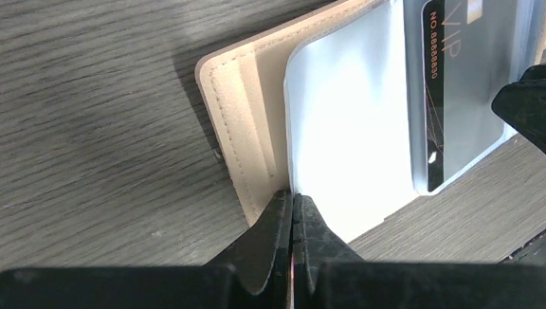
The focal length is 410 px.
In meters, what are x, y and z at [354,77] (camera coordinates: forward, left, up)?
(0.140, -0.028, 0.027)

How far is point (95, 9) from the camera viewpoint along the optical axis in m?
0.100

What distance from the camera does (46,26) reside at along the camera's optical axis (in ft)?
0.317

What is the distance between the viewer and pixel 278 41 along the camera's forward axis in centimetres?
12.1

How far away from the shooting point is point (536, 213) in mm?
277

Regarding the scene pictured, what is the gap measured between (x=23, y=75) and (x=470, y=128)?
0.165 meters

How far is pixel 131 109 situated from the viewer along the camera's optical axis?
0.375ft

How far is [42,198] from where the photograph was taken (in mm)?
114

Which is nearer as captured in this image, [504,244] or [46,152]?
[46,152]

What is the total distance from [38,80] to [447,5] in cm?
12.9

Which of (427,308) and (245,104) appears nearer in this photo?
(427,308)

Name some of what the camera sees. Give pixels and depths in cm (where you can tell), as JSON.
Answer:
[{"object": "clear sleeve", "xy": [341, 131]}, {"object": "grey card", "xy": [469, 63], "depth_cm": 15.8}]

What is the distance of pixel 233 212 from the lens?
0.147m

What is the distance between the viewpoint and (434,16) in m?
0.139

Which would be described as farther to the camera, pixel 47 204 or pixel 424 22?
pixel 424 22

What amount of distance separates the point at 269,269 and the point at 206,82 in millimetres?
59

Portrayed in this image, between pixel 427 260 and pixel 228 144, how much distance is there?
158 mm

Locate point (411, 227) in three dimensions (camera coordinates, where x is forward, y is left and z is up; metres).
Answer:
(0.207, -0.072, -0.038)
